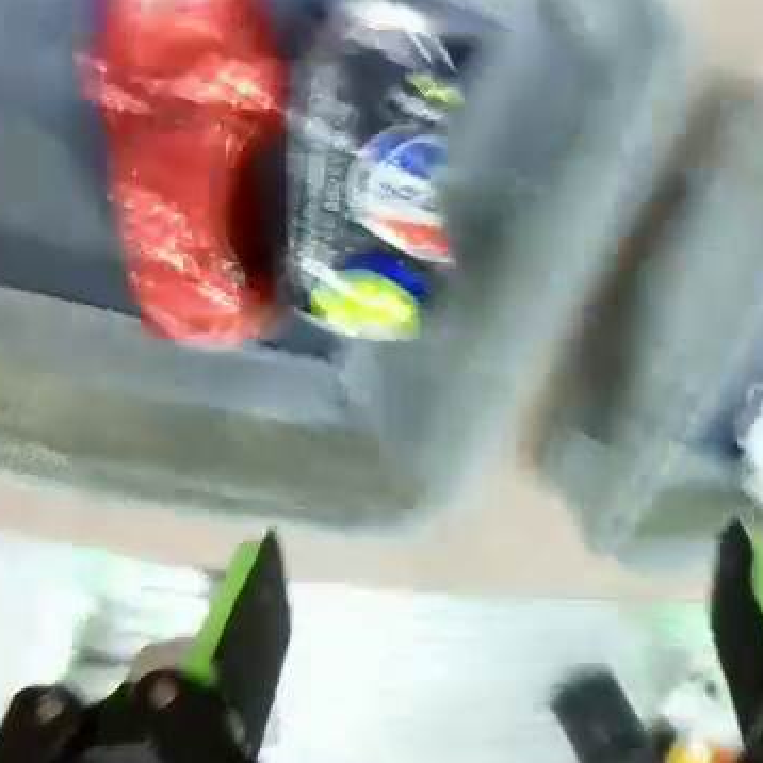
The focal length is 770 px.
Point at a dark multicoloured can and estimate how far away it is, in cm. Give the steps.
Pixel: (378, 92)
Edges: (288, 161), (439, 171)
Size in pixels = √((439 - 288)² + (171 - 161)²) = 151 px
Actual size ≈ 5.1 cm
Depth = focal length × actual size / size in pixels = 770 × 5.1 / 151 = 26.0 cm
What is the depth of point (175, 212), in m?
0.235
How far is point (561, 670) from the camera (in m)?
0.771
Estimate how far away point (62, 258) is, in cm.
27.1
